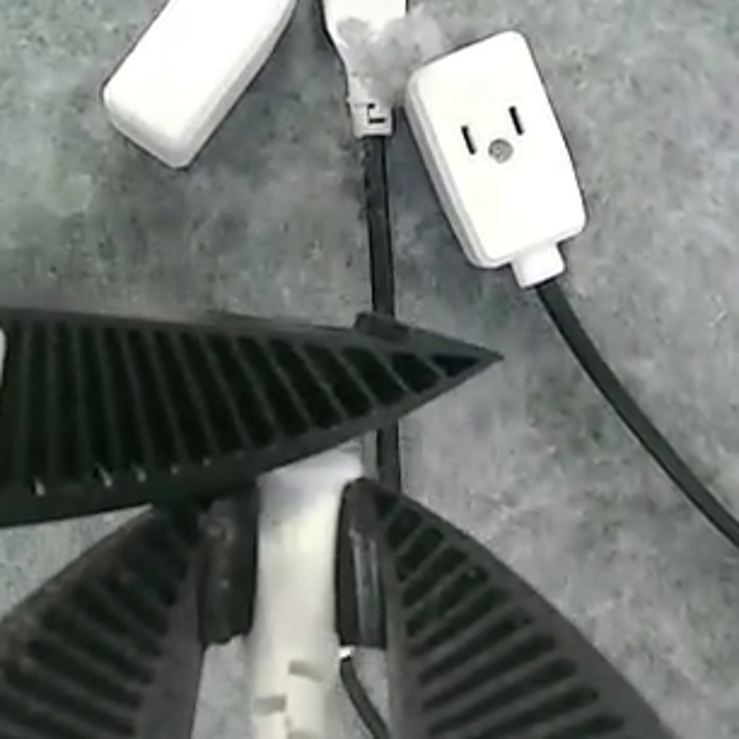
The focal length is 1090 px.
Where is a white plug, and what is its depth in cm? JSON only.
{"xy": [481, 112], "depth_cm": 25.3}
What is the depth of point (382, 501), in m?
0.13
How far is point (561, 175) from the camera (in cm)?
25.6
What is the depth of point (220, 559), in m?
0.12
